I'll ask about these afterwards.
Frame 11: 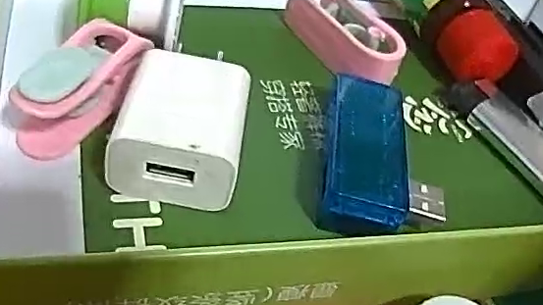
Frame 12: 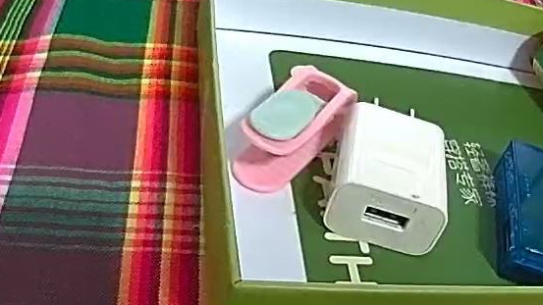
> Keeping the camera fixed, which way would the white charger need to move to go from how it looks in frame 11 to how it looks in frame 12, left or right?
right
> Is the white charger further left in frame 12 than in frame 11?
no
